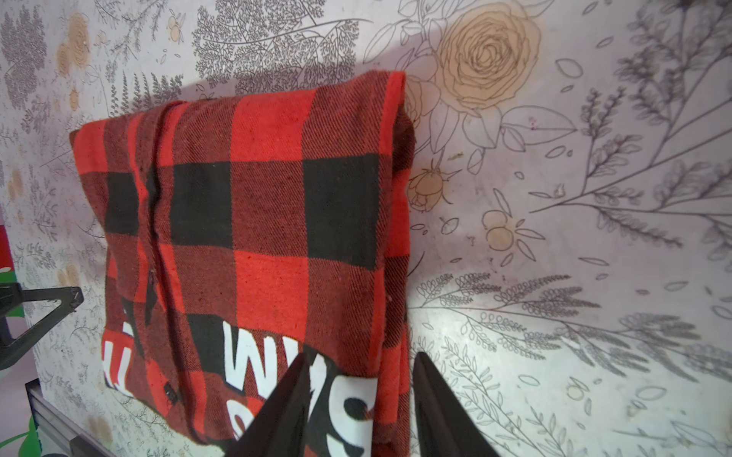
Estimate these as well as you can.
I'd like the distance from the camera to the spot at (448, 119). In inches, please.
around 4.6in
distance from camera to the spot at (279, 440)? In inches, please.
around 2.4in
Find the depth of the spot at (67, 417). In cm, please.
around 41.9cm
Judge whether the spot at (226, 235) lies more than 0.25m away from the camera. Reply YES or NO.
NO
